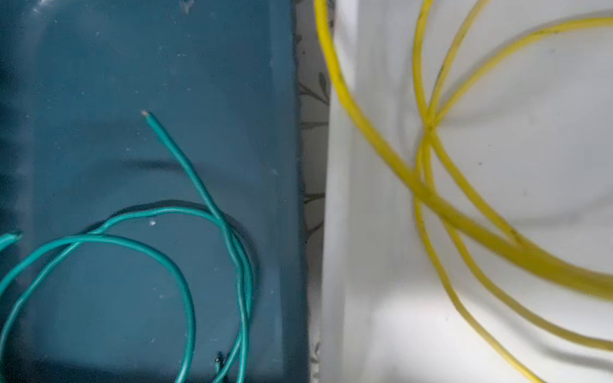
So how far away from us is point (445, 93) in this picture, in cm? 14.4 centimetres
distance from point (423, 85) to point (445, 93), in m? 0.009 metres
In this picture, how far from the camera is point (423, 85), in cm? 14.6 centimetres
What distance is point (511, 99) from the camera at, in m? 0.138 metres
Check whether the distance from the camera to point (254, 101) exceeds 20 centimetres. nope
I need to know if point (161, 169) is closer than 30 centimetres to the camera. yep
